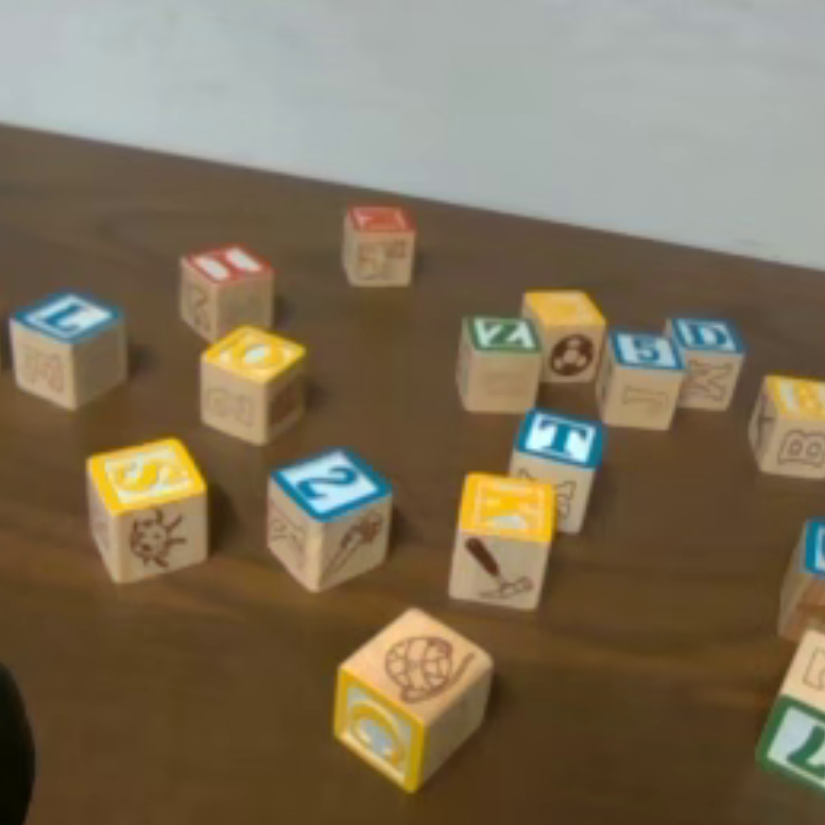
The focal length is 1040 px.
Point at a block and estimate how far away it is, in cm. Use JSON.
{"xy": [418, 670], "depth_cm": 27.4}
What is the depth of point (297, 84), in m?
0.589
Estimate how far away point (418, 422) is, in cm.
42.5
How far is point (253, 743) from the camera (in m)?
0.282
